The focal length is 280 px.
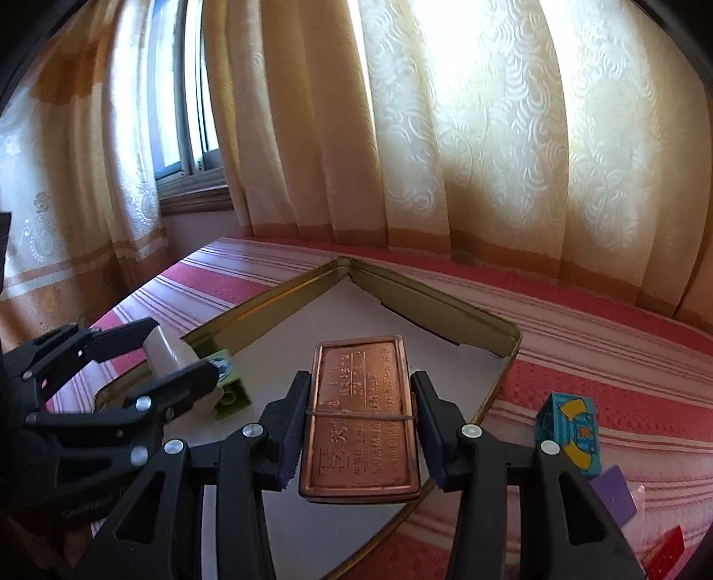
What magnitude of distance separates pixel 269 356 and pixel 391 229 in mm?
251

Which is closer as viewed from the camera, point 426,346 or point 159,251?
point 426,346

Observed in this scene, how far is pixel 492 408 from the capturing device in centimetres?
18.1

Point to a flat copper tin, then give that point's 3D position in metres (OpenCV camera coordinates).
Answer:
[361, 415], at (0.001, 0.040, 0.097)

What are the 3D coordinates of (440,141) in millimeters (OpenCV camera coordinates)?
(109, -224, 310)

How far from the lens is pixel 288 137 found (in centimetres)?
34.3

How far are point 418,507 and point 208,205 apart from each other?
73.0 centimetres

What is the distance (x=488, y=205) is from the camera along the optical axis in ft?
1.016

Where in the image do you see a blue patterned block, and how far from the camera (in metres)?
[573,431], 0.120 metres

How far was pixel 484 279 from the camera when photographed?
0.331m

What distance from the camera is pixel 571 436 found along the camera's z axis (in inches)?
4.64

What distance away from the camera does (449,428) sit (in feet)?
0.260

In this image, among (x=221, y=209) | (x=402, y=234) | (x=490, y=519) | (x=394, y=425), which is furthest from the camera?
(x=221, y=209)

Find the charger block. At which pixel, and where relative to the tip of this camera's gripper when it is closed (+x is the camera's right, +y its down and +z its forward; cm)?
[167,355], offset (-10.2, -1.1, -1.3)

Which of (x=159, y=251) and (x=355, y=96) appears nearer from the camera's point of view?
(x=355, y=96)

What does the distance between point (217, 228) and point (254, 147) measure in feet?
1.019

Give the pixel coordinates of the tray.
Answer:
[508,353]

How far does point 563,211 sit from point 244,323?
1.239 feet

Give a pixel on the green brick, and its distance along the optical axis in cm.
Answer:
(227,388), 17.3 cm

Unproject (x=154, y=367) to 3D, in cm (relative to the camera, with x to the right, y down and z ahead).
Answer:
(-11.0, 3.2, 11.4)

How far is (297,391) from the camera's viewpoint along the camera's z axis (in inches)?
3.99

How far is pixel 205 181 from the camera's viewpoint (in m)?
0.629
